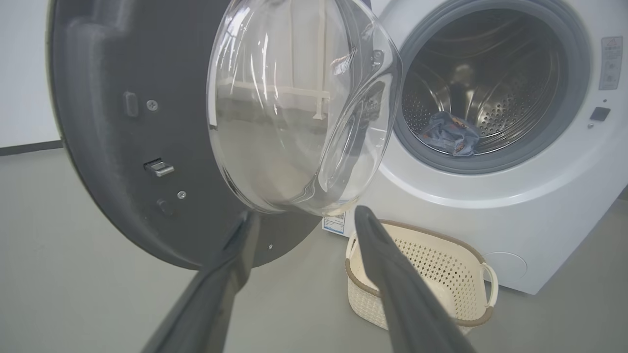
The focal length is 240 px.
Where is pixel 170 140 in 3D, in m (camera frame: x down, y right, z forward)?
(-0.023, -0.103, 0.168)

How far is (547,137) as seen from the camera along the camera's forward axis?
408mm

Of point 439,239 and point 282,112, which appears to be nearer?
point 282,112

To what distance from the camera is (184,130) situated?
0.175 m

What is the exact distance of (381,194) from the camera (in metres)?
0.591

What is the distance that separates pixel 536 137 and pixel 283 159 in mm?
477

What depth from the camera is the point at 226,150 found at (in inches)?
8.28

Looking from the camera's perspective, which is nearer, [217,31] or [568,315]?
[217,31]

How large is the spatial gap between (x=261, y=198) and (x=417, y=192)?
0.423 m

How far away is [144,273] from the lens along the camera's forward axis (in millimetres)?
572

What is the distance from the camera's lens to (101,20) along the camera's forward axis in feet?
0.411

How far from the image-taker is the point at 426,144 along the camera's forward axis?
582mm

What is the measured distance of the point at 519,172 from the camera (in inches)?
17.92

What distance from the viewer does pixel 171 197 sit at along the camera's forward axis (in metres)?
0.182

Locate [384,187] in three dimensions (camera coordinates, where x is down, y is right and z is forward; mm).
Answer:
(37, 173, 578)

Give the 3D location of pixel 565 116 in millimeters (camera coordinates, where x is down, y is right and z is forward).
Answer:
(-97, 431, 383)

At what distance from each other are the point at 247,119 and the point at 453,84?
2.410ft

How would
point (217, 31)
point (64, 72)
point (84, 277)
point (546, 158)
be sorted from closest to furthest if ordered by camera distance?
1. point (64, 72)
2. point (217, 31)
3. point (546, 158)
4. point (84, 277)

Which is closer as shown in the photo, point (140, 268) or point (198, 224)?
point (198, 224)

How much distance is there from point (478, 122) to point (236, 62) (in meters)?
0.757

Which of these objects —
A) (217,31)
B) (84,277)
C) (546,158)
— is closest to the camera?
(217,31)

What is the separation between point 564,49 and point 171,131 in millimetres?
549

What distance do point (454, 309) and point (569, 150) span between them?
0.408 meters
